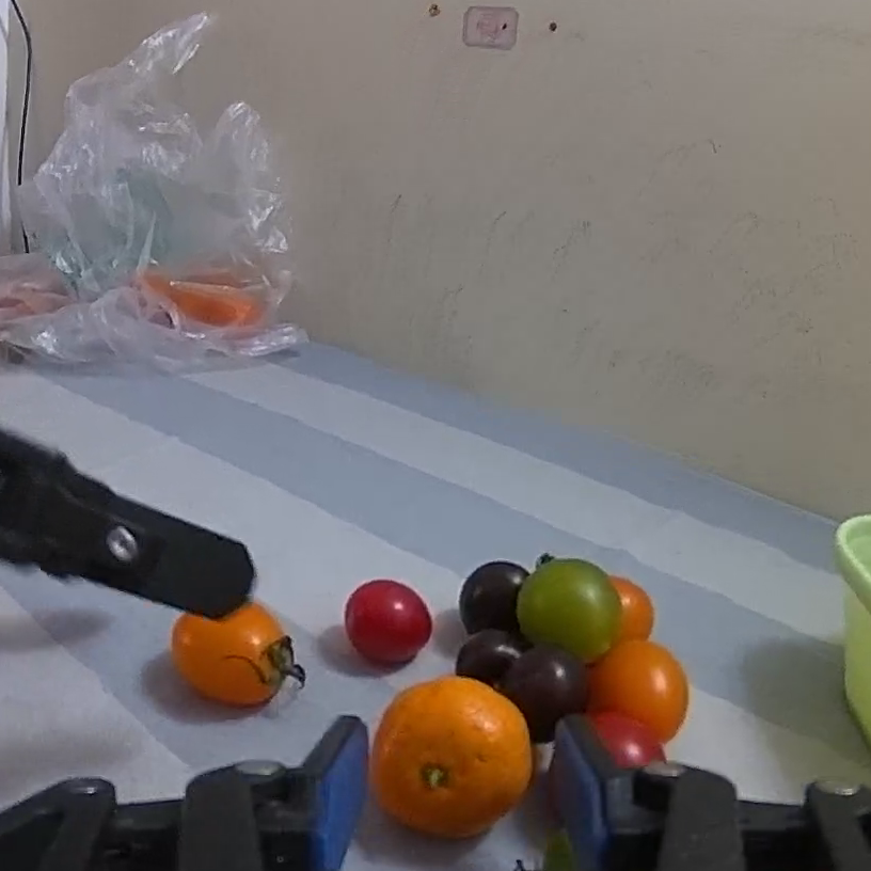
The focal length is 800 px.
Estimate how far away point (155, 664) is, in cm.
21.6
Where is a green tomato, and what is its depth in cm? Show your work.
Location: (568, 605)
Endpoints: (522, 589), (620, 623)
Size in pixels = sqrt((620 - 522)**2 + (623 - 589)**2) = 104 px
Actual size ~ 2.7 cm
Distance = focal length * actual size / size in pixels = 800 * 2.7 / 104 = 20.8 cm
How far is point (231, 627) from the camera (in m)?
0.20
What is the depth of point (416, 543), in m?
0.29
